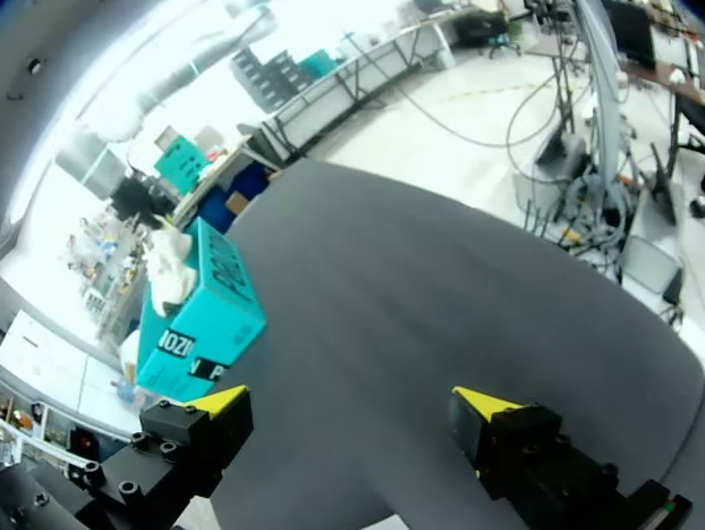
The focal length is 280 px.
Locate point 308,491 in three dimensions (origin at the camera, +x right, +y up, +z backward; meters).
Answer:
(-0.060, -0.299, -0.279)

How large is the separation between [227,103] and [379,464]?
3255 mm

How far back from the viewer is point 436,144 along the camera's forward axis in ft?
6.446

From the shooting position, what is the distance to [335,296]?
46.3cm

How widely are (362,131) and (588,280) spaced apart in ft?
9.681

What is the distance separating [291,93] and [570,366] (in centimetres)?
295.2

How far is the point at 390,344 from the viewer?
358mm

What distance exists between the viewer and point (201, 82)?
2.155m

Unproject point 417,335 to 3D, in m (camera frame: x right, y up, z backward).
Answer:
(0.084, -0.089, -0.344)

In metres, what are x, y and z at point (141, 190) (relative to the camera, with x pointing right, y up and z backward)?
(-0.473, 0.178, -0.483)

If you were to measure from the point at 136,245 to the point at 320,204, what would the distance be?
3.016 m

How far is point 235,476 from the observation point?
13.48 inches

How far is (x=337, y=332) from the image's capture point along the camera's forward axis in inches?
16.45

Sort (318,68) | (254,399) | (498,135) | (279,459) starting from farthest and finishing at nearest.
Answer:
(318,68) > (498,135) > (254,399) > (279,459)

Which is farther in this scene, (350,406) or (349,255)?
(349,255)

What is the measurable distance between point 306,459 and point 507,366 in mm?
287

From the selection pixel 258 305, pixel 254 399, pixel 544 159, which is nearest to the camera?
pixel 254 399

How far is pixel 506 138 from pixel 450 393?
196.9 cm

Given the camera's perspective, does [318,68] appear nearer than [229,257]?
No

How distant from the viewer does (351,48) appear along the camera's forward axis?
2431mm

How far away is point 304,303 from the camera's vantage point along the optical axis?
0.498m

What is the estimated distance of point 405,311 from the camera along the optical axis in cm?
37.5

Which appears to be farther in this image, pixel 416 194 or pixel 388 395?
pixel 416 194
